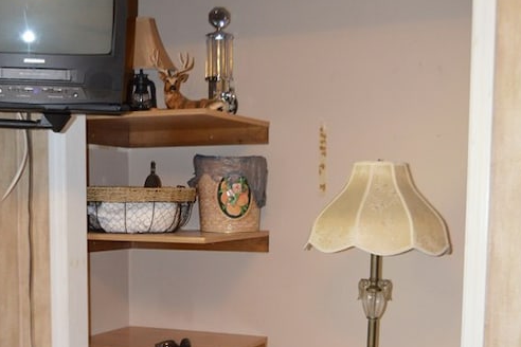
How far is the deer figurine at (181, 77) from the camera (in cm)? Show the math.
Edge pixels: (164, 103), (226, 103)
Actual size ~ 20.9 cm
Size in the image = 226 - 164 = 62 px
Focal length ~ 770 px
Distance from the camera = focal length * actual size / size in the image = 770 * 20.9 / 62 = 259.6 cm
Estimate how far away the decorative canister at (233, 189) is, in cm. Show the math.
Edge pixels: (228, 155), (228, 233)
Actual size ~ 27.1 cm
Size in the image = 233 - 155 = 78 px
Distance from the camera = focal length * actual size / size in the image = 770 * 27.1 / 78 = 267.5 cm
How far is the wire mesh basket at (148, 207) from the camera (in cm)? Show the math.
Edge pixels: (86, 209), (192, 209)
Actual size ~ 35.5 cm
Size in the image = 192 - 86 = 106 px
Distance from the camera = focal length * actual size / size in the image = 770 * 35.5 / 106 = 257.9 cm
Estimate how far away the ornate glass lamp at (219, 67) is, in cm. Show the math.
Edge pixels: (217, 6), (225, 110)
Actual size ~ 38.0 cm
Size in the image = sqrt((225 - 217)**2 + (110 - 6)**2) = 104 px
Distance from the camera = focal length * actual size / size in the image = 770 * 38.0 / 104 = 281.3 cm
